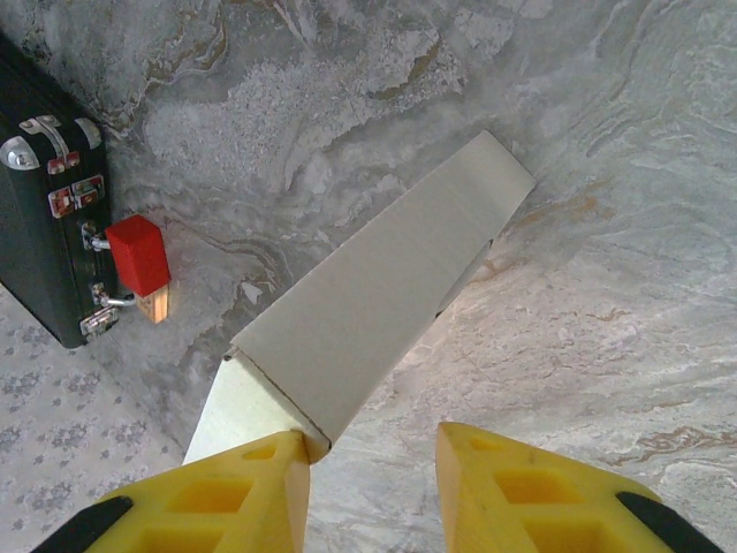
Jaw opening for the red block, in millimetres? A rough figure will do. Number only.
42
How long would the red block be if I held it up to a ruler, in millimetres? A rough figure will do. Number only.
66
I want to know how far the red block is from the camera. Use millimetres. A rough figure will do. Number only.
349
How far is the red block at column 136, row 242 away from the black case at column 50, row 270, in millimetres? A rough figure will do. Number only.
100
